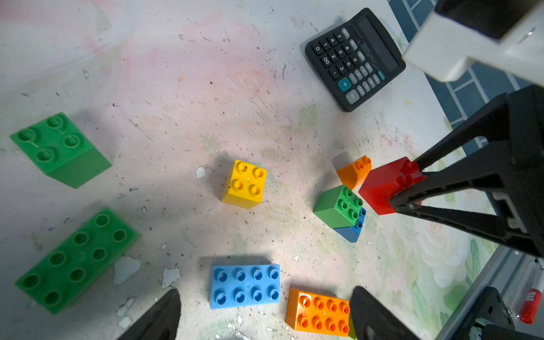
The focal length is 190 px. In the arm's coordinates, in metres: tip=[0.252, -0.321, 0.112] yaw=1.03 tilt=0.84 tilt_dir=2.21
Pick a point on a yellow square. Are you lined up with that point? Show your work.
Yellow square: pixel (244, 187)
Spot straight below the gripper: (229, 271)
Offset right in the picture ≈ 0.004 m
Offset up in the picture ≈ 0.065 m
Picture right, in the arm's axes = (cos(yaw), sin(yaw)) = (cos(1.03), sin(1.03)) = (0.515, 0.857)
Picture up, in the arm's axes = (-sin(yaw), cos(yaw)) = (-0.857, 0.515)
Move = offset right × picture right + offset up × picture up = 0.004 × (0.515, 0.857) + 0.065 × (-0.857, 0.515) = (-0.054, 0.037) m
Target = tip + move = (0.252, -0.321) + (-0.054, 0.037) = (0.198, -0.284) m
Distance to move = √((-0.054)² + 0.037²) = 0.065 m
Lined up (within 0.02 m)? 0.065 ≥ 0.02, so no
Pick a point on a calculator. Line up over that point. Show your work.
Calculator: pixel (354, 55)
Spot straight below the gripper: (229, 271)
Offset right in the picture ≈ 0.183 m
Offset up in the picture ≈ 0.290 m
Picture right, in the arm's axes = (cos(yaw), sin(yaw)) = (cos(1.03), sin(1.03)) = (0.515, 0.857)
Picture up, in the arm's axes = (-sin(yaw), cos(yaw)) = (-0.857, 0.515)
Move = offset right × picture right + offset up × picture up = 0.183 × (0.515, 0.857) + 0.290 × (-0.857, 0.515) = (-0.154, 0.306) m
Target = tip + move = (0.252, -0.321) + (-0.154, 0.306) = (0.098, -0.015) m
Distance to move = √((-0.154)² + 0.306²) = 0.343 m
Lined up to begin with (within 0.02 m)? 0.343 ≥ 0.02, so no
